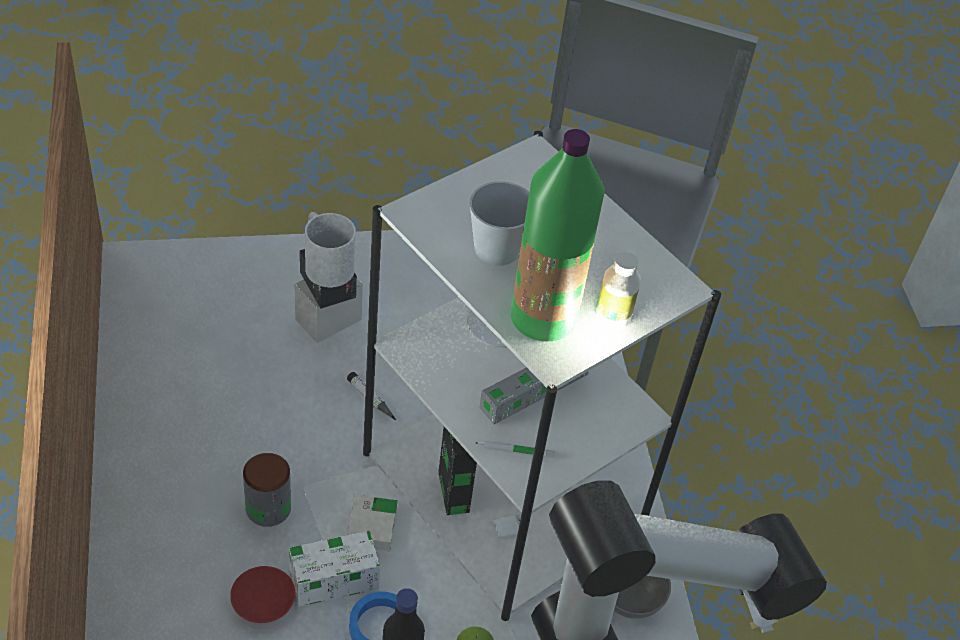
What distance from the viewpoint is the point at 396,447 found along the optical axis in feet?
7.759

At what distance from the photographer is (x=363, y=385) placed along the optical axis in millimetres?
2434

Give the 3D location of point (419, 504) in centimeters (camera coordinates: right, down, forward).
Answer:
(-10.0, 30.5, 229.4)

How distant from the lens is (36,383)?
1.829 metres

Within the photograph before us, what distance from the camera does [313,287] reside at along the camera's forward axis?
243.3cm

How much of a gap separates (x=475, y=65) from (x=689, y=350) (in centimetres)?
119.5

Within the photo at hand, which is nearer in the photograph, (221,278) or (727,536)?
(727,536)

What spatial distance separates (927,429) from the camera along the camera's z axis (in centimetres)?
338.0

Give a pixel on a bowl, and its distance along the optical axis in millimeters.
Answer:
(262, 594), 2166 millimeters

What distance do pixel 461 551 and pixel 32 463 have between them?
0.753 m

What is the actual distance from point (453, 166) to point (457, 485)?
1.765m

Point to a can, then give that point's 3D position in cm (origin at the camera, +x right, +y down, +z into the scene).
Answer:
(267, 489), at (-33.3, 26.5, 217.0)

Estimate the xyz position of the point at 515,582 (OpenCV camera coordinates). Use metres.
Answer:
(0.053, 0.395, 2.087)

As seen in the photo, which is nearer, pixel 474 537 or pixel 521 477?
pixel 521 477

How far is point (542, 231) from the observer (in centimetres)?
164.8

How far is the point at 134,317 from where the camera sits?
2.514 m

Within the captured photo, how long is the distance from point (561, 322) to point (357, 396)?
75.8cm

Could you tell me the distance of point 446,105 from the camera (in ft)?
13.158

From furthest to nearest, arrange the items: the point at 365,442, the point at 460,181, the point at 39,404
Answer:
the point at 365,442 → the point at 460,181 → the point at 39,404
